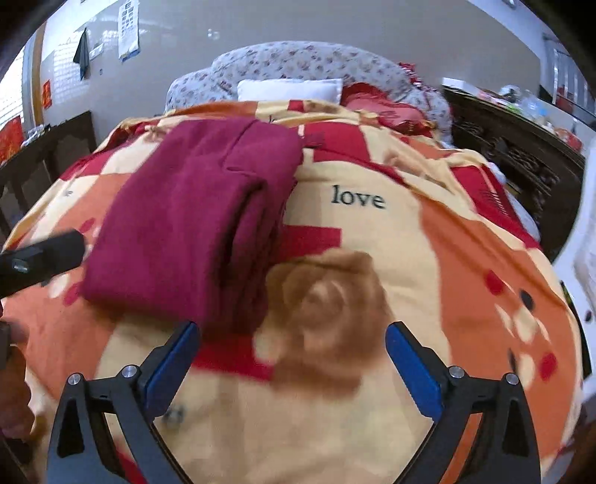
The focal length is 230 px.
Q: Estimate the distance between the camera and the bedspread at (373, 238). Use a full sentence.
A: The camera is separated from the bedspread at (373, 238) by 19.8cm.
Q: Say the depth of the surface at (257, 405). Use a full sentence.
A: In camera coordinates, the surface at (257, 405) has a depth of 10.8cm.
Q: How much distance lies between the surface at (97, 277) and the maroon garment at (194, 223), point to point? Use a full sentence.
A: distance from the surface at (97, 277) to the maroon garment at (194, 223) is roughly 9.8cm
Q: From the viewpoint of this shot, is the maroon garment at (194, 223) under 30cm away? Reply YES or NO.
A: YES
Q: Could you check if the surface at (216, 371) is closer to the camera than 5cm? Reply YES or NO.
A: NO
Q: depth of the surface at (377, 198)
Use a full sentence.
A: The range from the camera to the surface at (377, 198) is 22.5cm.
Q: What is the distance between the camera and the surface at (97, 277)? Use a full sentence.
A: Along the camera's viewing axis, the surface at (97, 277) is 13.2cm out.
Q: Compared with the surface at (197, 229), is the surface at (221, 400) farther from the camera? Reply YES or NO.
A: NO
